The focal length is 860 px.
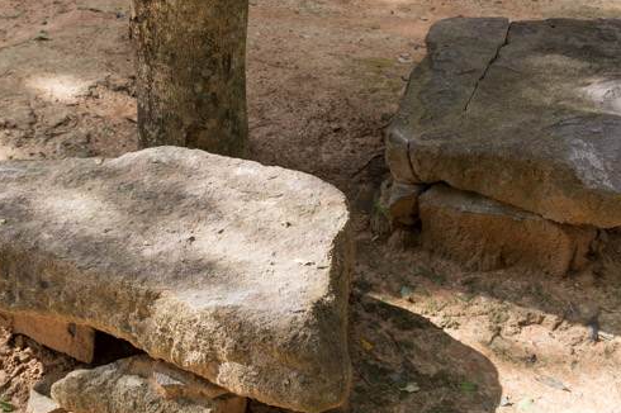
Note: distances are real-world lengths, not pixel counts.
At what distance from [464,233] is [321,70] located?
1.92 metres

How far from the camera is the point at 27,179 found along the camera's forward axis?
9.56 ft

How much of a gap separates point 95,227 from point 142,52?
1.21 metres

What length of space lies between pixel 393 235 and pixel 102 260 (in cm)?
154

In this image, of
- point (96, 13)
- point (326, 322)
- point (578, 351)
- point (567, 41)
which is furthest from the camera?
point (96, 13)

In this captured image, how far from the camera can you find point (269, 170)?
3019 millimetres

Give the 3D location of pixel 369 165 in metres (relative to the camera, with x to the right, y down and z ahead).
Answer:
(0.29, -0.20, 4.23)

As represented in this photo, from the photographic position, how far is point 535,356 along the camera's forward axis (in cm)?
313

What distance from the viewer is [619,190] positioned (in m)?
3.16

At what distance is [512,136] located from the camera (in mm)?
3419

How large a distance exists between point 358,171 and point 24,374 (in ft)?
6.39

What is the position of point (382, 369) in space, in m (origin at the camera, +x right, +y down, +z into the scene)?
(0.25, 0.57, 2.98)

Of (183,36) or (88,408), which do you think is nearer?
(88,408)

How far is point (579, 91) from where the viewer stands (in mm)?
3772

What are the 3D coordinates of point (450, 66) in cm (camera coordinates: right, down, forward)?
(66, -66, 408)

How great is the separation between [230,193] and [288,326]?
71cm

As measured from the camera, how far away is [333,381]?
2317 mm

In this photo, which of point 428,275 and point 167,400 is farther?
point 428,275

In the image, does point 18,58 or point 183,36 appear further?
point 18,58

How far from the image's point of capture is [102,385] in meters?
2.55

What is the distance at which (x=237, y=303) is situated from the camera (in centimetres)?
236

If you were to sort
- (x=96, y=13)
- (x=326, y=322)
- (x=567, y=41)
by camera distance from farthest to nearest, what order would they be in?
(x=96, y=13) > (x=567, y=41) > (x=326, y=322)

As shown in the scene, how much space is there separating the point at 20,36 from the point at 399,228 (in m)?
2.96
